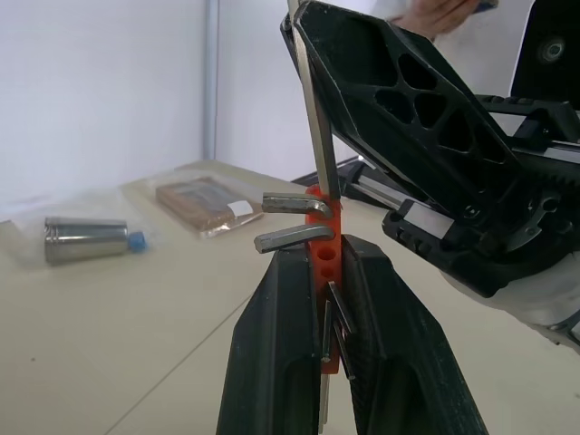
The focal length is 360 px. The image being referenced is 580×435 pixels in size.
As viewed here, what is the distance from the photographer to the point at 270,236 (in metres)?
0.085

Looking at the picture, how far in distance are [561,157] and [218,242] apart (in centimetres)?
49.3

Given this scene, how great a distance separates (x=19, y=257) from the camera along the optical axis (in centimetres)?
45.3

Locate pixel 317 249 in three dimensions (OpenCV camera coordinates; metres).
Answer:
(0.007, 0.008, 0.085)

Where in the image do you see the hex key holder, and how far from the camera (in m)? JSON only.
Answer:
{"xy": [324, 263], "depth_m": 0.084}

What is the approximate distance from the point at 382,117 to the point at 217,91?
94.0 cm

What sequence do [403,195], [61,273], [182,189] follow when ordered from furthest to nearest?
[182,189], [61,273], [403,195]

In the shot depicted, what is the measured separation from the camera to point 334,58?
2.92 inches

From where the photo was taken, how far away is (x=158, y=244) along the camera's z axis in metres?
0.523

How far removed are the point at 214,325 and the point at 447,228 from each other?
0.332m

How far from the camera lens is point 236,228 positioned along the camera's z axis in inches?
23.42

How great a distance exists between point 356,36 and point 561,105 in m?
0.063

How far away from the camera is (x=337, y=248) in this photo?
8.5 cm

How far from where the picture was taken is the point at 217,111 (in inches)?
37.68

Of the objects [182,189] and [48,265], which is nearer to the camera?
[48,265]

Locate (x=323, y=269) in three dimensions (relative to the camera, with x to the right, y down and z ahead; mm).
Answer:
(8, 12, 84)

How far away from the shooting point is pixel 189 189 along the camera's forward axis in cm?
66.3

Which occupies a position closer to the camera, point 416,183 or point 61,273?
point 416,183
